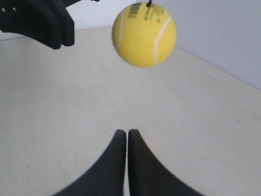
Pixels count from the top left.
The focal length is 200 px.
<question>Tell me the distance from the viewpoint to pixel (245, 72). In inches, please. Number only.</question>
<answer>20.0</answer>
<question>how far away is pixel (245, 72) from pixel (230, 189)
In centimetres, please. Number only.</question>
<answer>33.5</answer>
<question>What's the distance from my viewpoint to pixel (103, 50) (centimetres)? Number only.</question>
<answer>67.2</answer>
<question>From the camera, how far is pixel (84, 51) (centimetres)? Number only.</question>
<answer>65.9</answer>
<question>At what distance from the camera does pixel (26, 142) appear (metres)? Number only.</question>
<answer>0.330</answer>
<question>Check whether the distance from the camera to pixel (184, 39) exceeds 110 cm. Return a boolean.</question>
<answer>False</answer>
